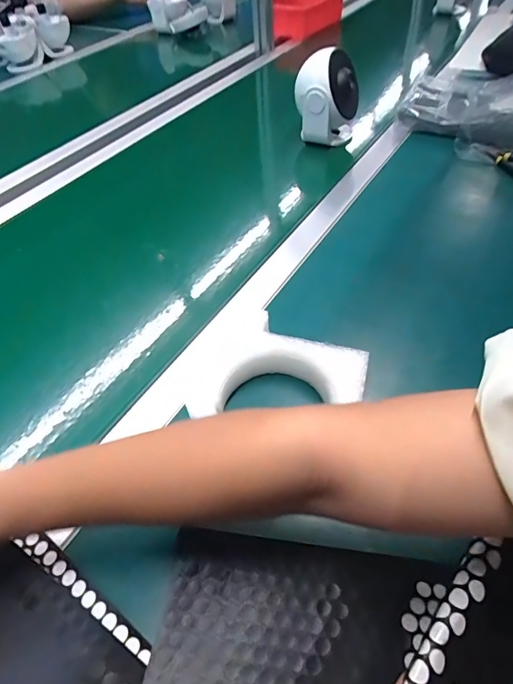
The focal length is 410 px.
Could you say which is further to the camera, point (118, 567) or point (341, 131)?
point (341, 131)

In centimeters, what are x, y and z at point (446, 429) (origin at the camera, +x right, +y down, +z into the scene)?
(9.4, 4.4, 20.4)

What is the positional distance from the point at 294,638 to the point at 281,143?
4.200ft

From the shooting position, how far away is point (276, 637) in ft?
0.903

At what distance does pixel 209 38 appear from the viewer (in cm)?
134.3

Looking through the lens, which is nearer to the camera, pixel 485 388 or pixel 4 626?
pixel 485 388

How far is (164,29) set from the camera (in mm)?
1237

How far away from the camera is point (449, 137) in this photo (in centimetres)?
72.7

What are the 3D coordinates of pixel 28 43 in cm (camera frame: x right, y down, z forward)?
(-59.8, -78.0, 108.0)

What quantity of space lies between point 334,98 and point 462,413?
2.019 feet

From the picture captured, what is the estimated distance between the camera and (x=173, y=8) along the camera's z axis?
3.945 feet

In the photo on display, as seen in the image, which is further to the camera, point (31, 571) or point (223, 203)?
point (223, 203)

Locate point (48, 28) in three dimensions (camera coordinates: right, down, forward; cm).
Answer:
(-57.1, -86.3, 113.5)

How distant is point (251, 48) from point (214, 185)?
41.6 cm

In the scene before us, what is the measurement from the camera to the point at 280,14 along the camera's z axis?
1229 millimetres

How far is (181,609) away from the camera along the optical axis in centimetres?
28.6

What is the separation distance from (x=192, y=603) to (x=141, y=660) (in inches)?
1.73

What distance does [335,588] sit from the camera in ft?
0.955

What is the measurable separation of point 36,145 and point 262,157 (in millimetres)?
716

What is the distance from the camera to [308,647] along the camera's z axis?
27.2 centimetres

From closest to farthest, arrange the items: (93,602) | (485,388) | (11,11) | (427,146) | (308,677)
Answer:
1. (485,388)
2. (308,677)
3. (93,602)
4. (427,146)
5. (11,11)

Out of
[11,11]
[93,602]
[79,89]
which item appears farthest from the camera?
[79,89]

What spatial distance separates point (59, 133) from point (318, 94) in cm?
102.3
